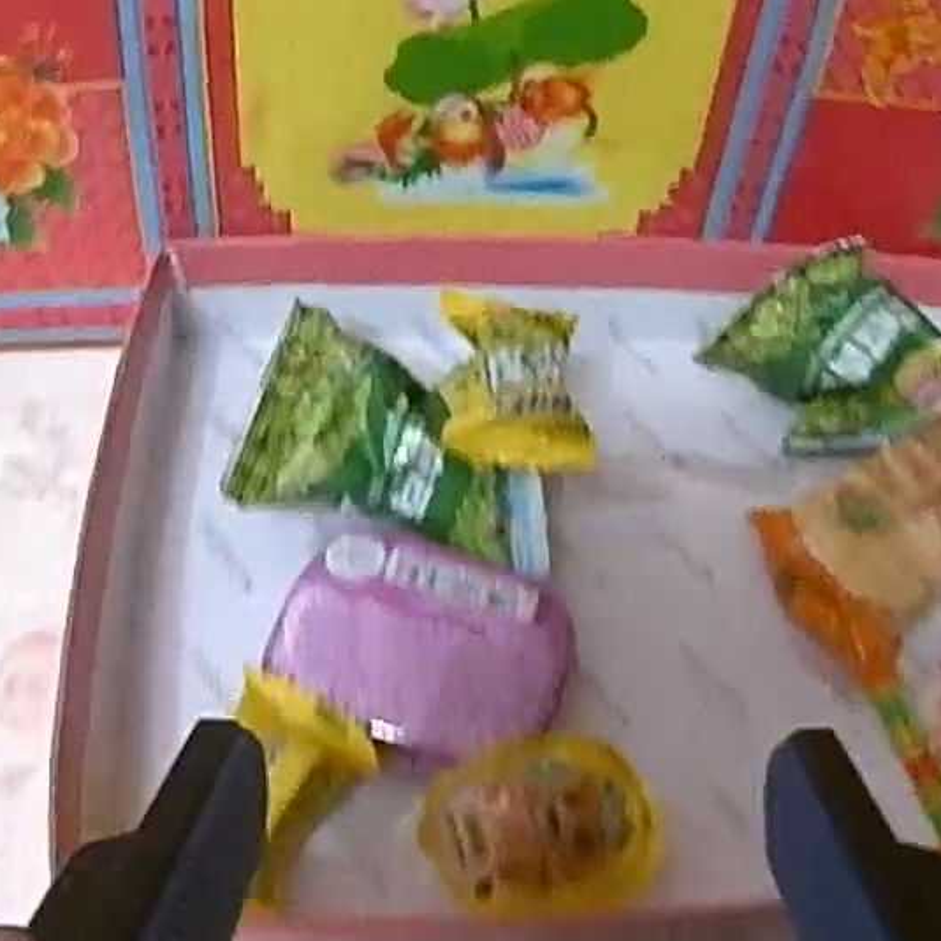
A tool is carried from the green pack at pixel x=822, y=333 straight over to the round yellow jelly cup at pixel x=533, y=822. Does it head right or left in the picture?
left
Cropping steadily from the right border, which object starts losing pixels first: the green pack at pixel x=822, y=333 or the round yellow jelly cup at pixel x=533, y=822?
the green pack
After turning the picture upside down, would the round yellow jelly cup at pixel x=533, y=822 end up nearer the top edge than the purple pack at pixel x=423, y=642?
yes
